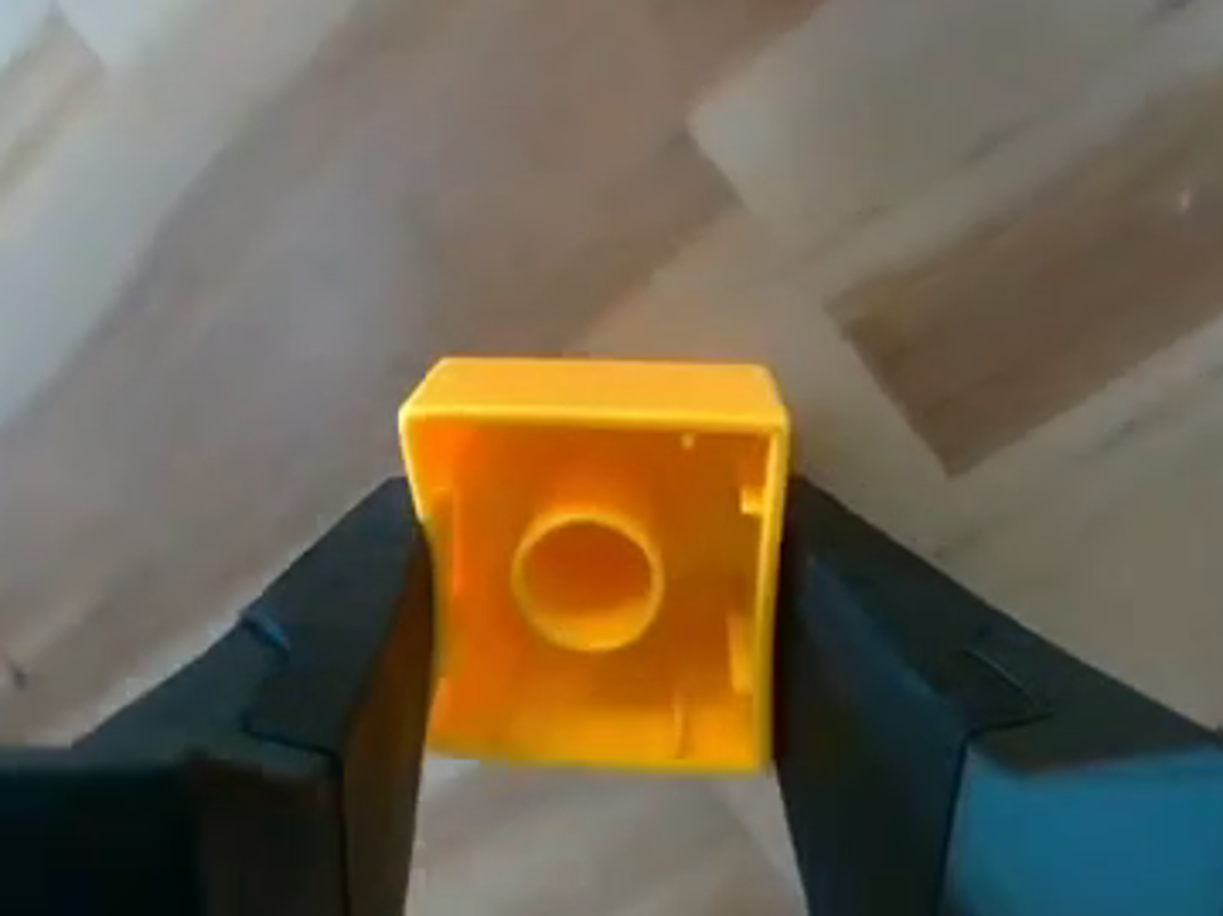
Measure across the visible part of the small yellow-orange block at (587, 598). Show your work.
True span ≈ 3.6 cm
Edges: (583, 764), (595, 363)
Span in the image = √((595 − 583)² + (764 − 363)²) = 401 px
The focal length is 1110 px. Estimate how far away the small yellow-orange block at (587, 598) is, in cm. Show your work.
Depth = focal length × true span ÷ span in the image = 1110 × 3.6 ÷ 401 = 10.0 cm
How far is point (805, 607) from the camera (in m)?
0.083
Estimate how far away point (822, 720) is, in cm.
8.1
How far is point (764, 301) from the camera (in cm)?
10.9
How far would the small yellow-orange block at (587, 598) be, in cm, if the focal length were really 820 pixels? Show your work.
Depth = focal length × true span ÷ span in the image = 820 × 3.6 ÷ 401 = 7.4 cm
